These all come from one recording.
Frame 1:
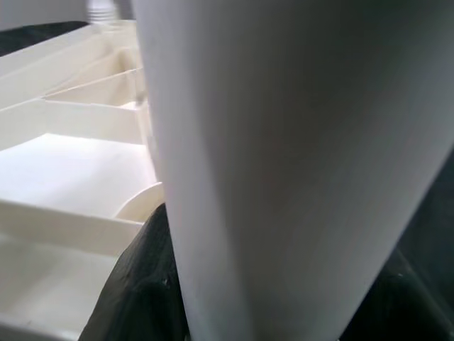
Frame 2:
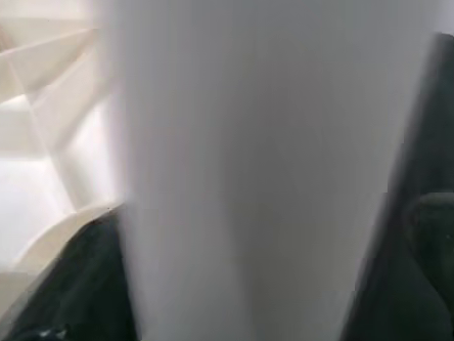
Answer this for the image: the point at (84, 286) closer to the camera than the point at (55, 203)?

Yes.

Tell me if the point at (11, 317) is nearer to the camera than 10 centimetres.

Yes.

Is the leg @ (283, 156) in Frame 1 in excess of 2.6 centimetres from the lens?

Yes.

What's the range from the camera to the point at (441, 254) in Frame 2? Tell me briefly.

Somewhere near 8.1 centimetres.

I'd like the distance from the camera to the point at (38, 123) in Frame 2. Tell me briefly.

Estimated at 30.5 centimetres.

